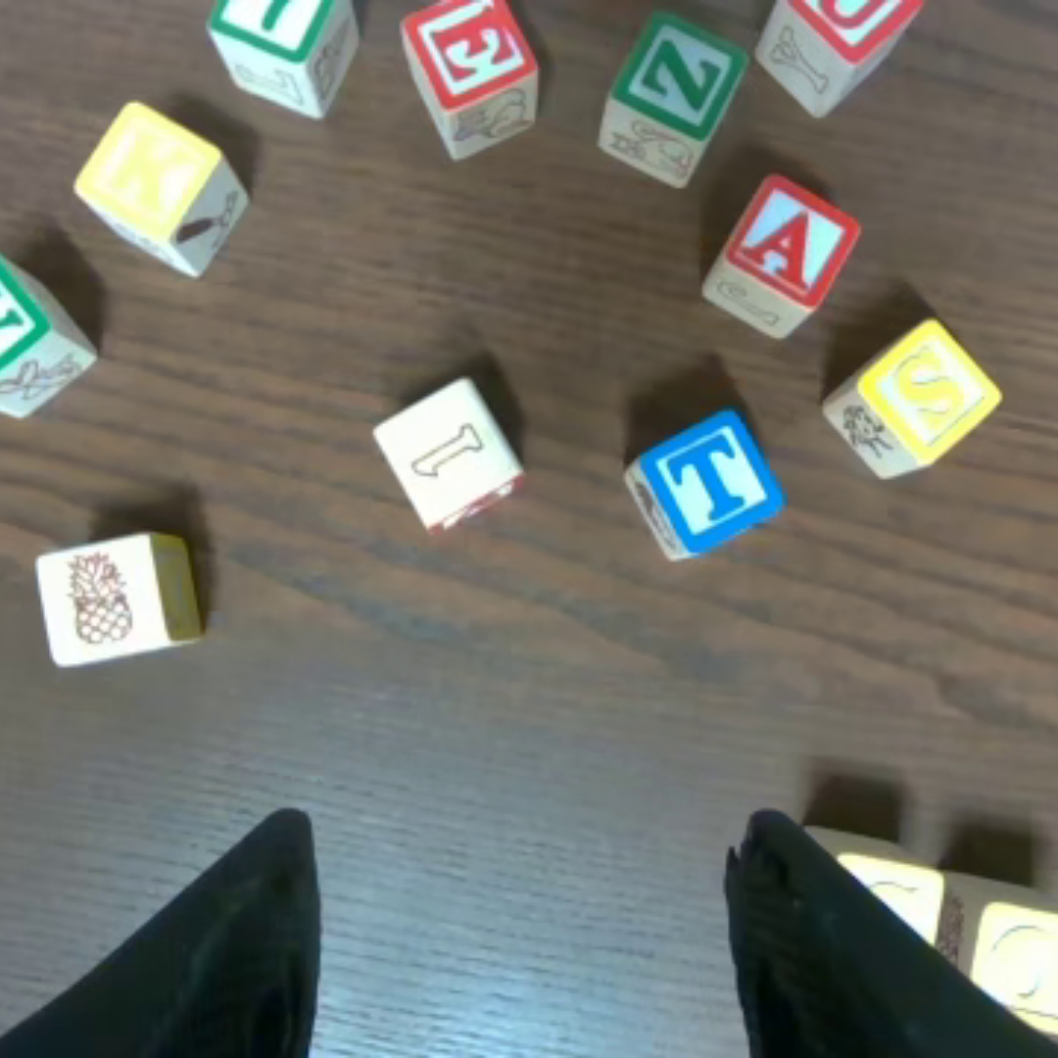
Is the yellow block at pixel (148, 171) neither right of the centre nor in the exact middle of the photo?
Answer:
yes
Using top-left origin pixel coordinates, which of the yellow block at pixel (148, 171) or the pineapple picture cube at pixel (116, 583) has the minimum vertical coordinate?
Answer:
the yellow block
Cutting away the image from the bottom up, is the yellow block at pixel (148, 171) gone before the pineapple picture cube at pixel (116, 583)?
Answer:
no
